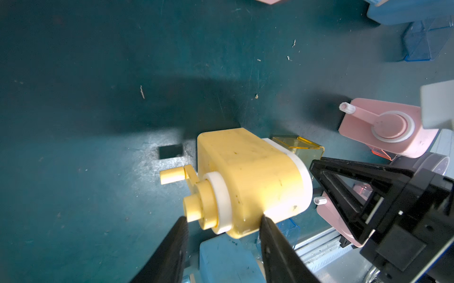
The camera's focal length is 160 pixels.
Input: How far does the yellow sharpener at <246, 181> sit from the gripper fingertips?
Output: 3.1cm
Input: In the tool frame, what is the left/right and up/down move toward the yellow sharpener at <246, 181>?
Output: 1.2cm right, then 2.8cm up
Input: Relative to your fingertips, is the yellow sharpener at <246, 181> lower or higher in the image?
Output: higher
